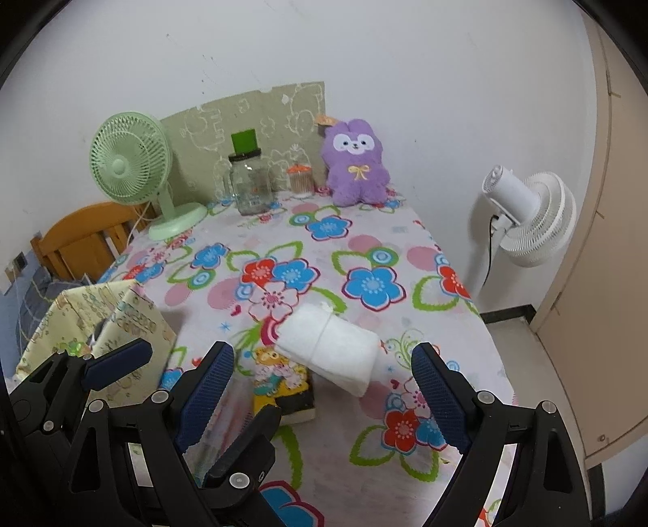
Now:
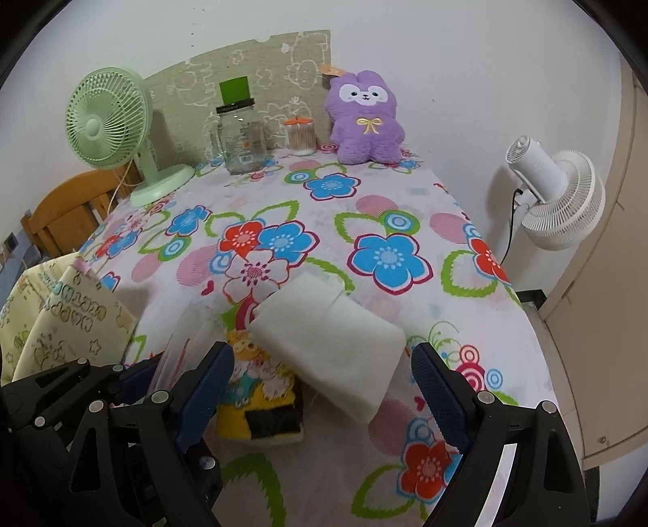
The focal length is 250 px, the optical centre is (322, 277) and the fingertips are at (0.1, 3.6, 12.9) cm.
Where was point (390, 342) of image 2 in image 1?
[371, 345]
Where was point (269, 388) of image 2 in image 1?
[289, 382]
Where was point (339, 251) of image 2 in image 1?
[336, 282]
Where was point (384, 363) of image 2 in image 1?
[367, 359]
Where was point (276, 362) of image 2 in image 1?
[293, 364]
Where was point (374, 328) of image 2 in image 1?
[360, 336]
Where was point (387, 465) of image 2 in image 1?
[373, 426]
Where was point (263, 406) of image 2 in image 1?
[287, 393]
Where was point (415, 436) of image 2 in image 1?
[391, 405]
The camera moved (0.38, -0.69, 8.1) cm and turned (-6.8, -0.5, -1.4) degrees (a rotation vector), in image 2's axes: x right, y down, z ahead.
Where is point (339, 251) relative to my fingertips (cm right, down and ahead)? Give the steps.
Match in image 1: (336, 282)
Lens distortion: small
Corrected for the turn = (336, 282) rotated by (6.8, 0.5, 1.4) degrees = (338, 253)
Disparity in y = 253 − 251 = 2 px, too small to triangulate
Depth ≈ 24.5 cm
Right of the camera = (x − centre x) × depth ÷ focal length = (339 − 322) × 24.5 ÷ 250 = 1.7 cm
Down from the camera = (y − centre y) × depth ÷ focal length = (251 − 277) × 24.5 ÷ 250 = -2.5 cm
From the fingertips = (right, down, depth) − fingertips = (1.7, -2.5, 24.5) − (0.1, 3.6, 12.9) = (1.6, -6.1, 11.6) cm
Is that point where the fingertips would close? no
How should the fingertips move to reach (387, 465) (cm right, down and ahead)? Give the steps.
Match in image 1: (373, 426)
Lens distortion: too large to triangulate
Depth ≈ 11.3 cm
Right of the camera ≈ 3.9 cm
Down from the camera ≈ 11.1 cm
From the fingertips = (right, down, depth) − fingertips = (3.9, 11.1, 11.3) − (0.1, 3.6, 12.9) = (3.8, 7.5, -1.6) cm
Is that point where the fingertips would close? no
